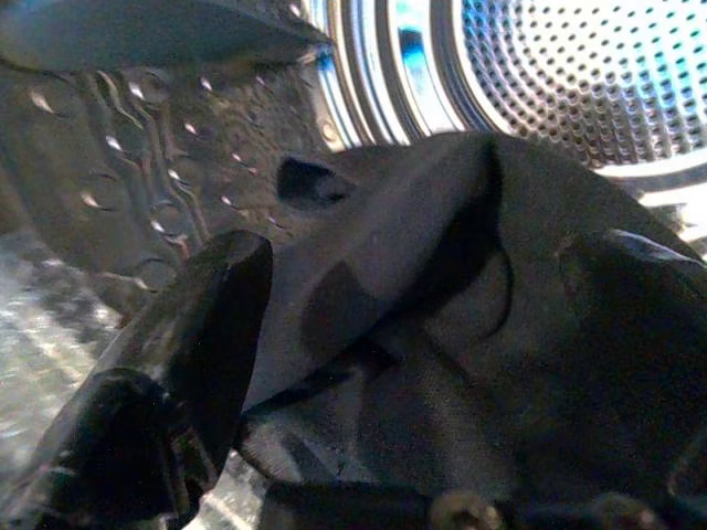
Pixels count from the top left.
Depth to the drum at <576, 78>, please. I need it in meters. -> I'd say 0.418 meters.
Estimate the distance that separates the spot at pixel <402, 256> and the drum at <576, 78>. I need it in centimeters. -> 39.0 centimeters or so.
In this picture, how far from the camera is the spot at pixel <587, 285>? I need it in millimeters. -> The spot at pixel <587, 285> sits about 92 millimeters away.
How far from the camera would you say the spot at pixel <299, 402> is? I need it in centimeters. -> Estimated at 12.3 centimeters.
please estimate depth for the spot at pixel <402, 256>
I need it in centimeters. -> Around 12.5 centimeters.
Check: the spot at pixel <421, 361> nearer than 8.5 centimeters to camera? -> no
